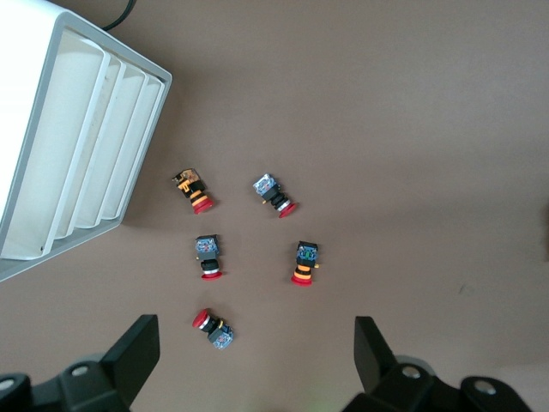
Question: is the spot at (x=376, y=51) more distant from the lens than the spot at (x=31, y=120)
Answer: Yes

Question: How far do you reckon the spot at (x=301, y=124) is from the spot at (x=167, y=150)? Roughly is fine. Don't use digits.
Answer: Twenty-four centimetres

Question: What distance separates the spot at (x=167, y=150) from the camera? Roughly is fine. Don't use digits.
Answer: Fifty-nine centimetres

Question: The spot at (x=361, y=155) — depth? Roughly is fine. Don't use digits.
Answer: Fifty-eight centimetres

